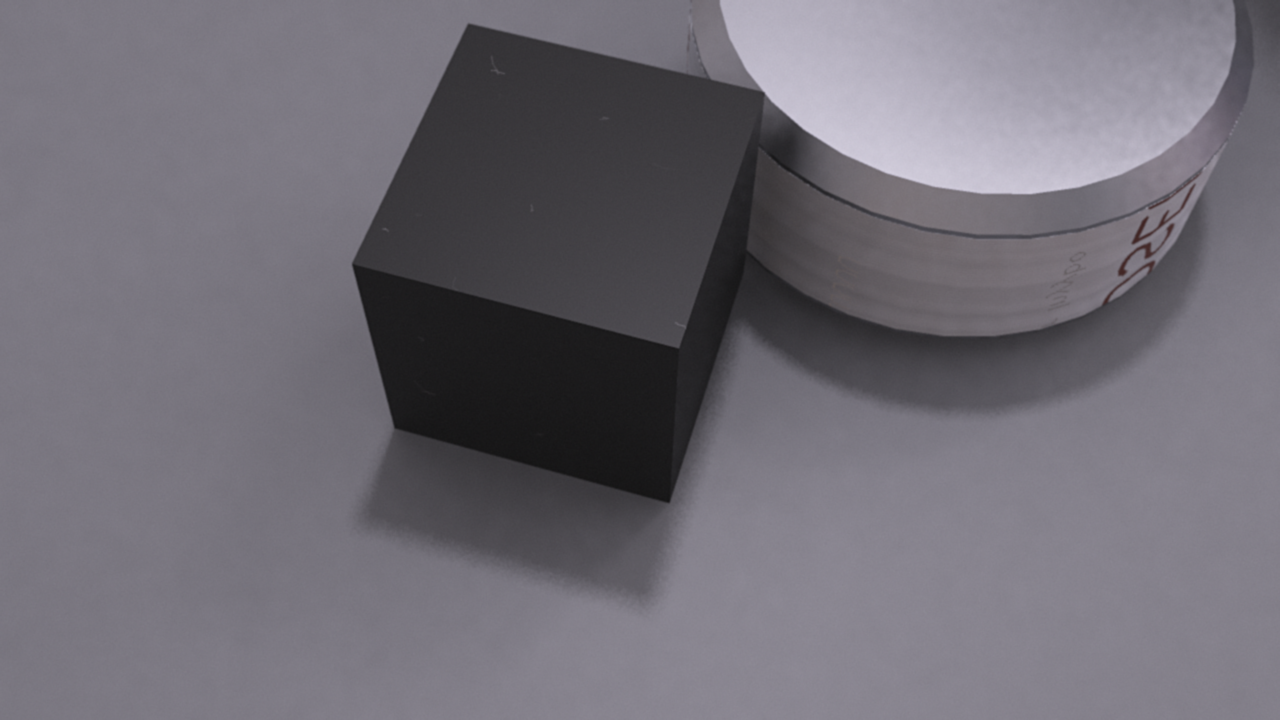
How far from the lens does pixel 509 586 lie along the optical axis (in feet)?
0.718

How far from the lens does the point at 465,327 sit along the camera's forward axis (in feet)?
0.657

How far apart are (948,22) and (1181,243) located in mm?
57

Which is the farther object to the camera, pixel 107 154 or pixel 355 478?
pixel 107 154

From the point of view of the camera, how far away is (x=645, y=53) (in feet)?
0.890

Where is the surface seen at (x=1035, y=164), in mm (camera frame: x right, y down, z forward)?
(55, -27, 215)

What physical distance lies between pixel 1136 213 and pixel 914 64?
3.8 cm

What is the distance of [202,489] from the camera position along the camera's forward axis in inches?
8.91

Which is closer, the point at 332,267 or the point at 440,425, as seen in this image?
the point at 440,425

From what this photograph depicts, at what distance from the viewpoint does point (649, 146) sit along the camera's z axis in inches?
8.09

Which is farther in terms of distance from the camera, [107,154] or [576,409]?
[107,154]

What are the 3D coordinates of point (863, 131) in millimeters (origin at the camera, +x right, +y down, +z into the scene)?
(31, -32, 217)

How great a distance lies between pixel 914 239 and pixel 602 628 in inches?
2.74

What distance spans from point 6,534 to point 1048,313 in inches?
6.14

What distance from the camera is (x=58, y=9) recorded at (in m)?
0.275

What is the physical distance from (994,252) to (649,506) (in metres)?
0.061

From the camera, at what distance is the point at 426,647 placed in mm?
214

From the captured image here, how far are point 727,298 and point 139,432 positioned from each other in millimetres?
90

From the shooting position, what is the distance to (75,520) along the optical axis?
0.733ft

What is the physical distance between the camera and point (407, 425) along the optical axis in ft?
0.753

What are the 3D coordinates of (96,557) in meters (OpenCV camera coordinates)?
(-0.077, 0.028, 0.220)
